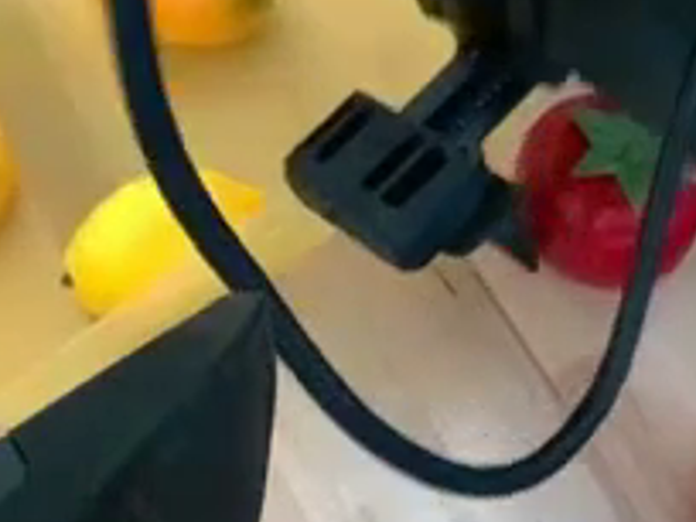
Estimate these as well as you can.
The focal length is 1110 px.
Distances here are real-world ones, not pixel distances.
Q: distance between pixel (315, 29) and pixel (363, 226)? The straight-line distance between pixel (315, 29) and pixel (363, 226) is 193 mm.
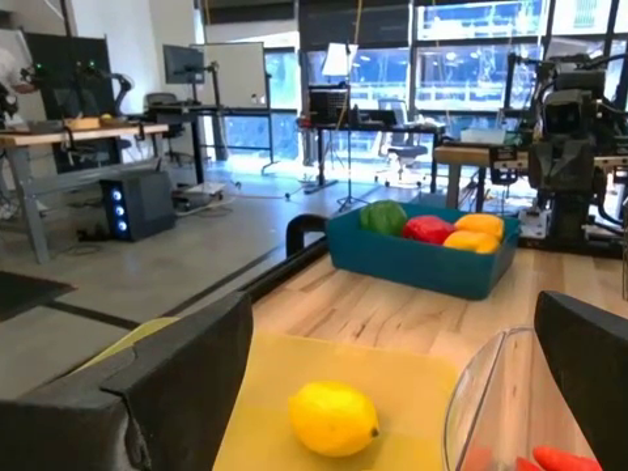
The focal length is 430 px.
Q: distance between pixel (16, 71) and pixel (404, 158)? The straight-line distance between pixel (16, 71) and pixel (404, 158) is 3593 mm.
